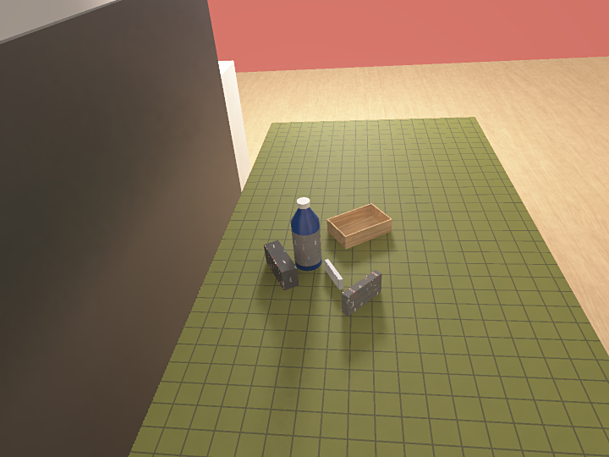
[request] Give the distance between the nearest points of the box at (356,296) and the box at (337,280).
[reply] 5.0 cm
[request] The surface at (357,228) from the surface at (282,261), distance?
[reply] 27.8 cm
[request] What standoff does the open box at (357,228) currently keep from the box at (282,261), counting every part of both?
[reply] 15.9 cm
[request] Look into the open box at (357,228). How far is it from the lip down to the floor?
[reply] 3.7 cm
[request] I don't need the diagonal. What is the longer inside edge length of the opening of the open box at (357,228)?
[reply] 14.0 cm
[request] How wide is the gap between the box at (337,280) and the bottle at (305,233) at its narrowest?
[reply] 1.8 cm
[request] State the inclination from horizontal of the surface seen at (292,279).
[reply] 90°
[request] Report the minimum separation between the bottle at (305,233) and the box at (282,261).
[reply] 2.2 cm
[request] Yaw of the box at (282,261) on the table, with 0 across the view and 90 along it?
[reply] 66°
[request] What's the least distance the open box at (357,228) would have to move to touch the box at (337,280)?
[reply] 8.7 cm
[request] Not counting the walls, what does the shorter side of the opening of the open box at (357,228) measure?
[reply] 9.0 cm
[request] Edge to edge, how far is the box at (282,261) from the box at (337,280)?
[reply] 7.8 cm
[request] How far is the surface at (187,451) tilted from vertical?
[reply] 90°
